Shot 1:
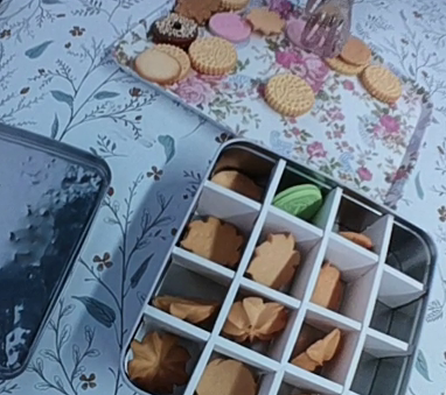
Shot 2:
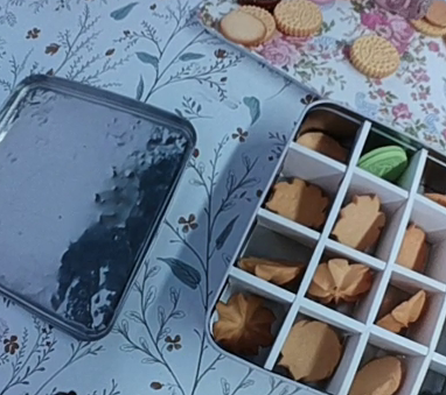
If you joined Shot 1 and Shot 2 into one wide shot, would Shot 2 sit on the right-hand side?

no

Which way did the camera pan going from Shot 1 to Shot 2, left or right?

left

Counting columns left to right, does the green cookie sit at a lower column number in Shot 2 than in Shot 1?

no

